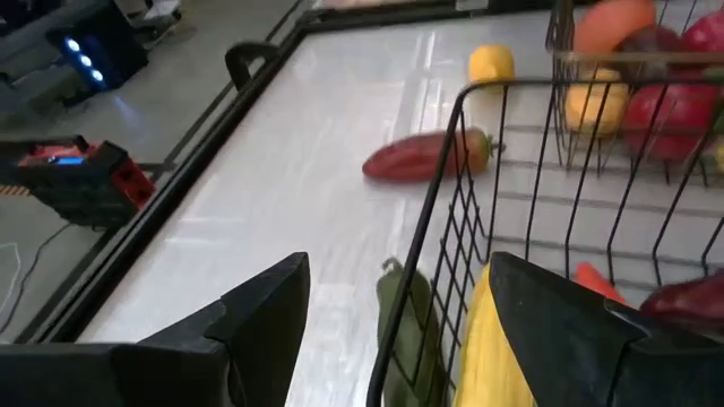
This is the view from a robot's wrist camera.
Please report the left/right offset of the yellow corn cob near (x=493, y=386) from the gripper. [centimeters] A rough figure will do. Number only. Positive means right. +6
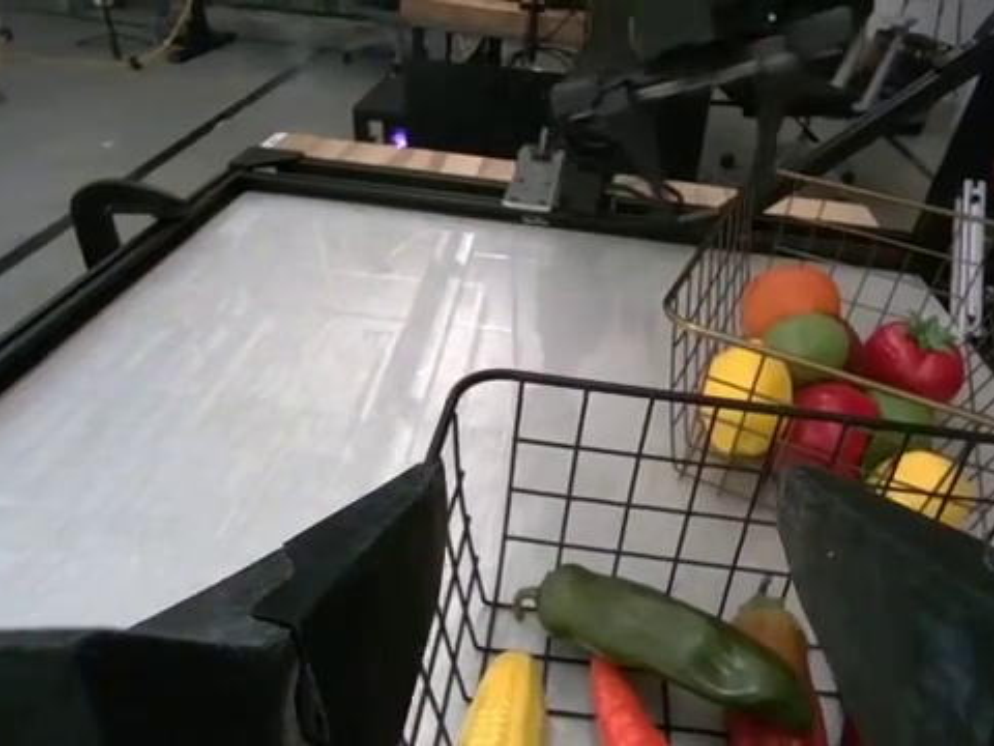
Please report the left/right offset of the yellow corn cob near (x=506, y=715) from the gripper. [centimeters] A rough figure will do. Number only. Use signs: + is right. -3
